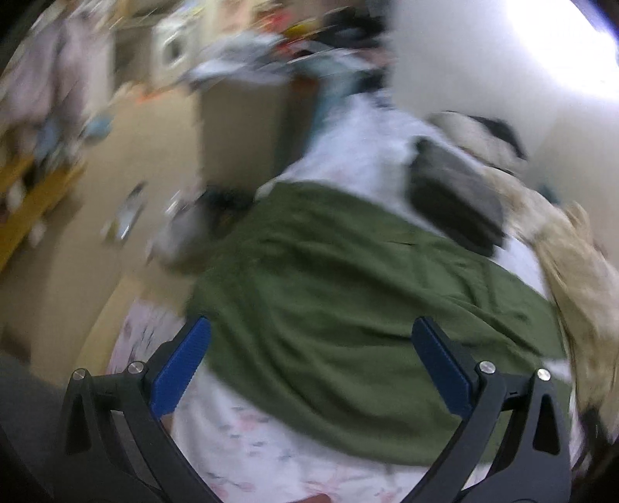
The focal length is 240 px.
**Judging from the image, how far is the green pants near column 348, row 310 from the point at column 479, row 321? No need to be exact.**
24 cm.

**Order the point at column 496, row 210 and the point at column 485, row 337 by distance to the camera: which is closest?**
The point at column 485, row 337.

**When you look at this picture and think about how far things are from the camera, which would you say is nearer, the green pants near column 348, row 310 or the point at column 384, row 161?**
The green pants near column 348, row 310.

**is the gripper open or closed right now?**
The gripper is open.

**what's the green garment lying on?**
a white floral sheet

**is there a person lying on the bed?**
No, nobody is lying on the bed.

